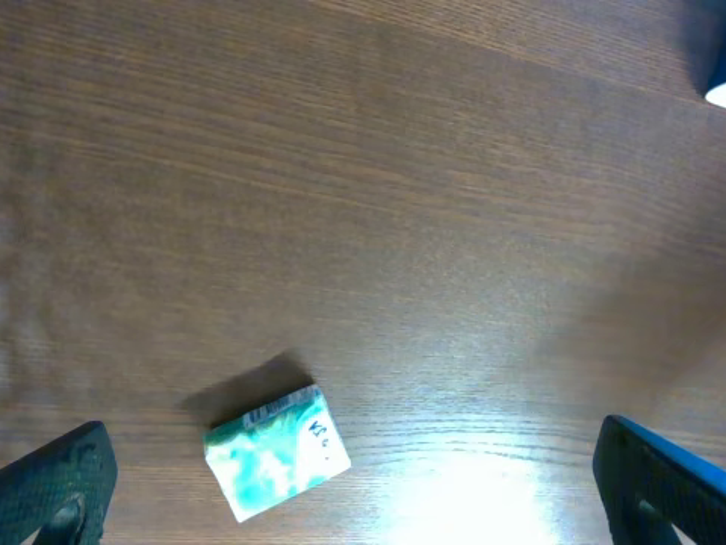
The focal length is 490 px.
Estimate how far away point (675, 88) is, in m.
0.328
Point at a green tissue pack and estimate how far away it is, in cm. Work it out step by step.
Location: (274, 448)
Edge pixels: (217, 479), (334, 424)
Apparent span = √((334 − 217)² + (479 − 424)²) = 129 px
Actual span ≈ 7.3 cm
Depth = focal length × actual span ÷ apparent span = 490 × 7.3 ÷ 129 = 27.7 cm
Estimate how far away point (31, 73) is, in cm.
24.6
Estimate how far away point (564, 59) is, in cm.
30.7
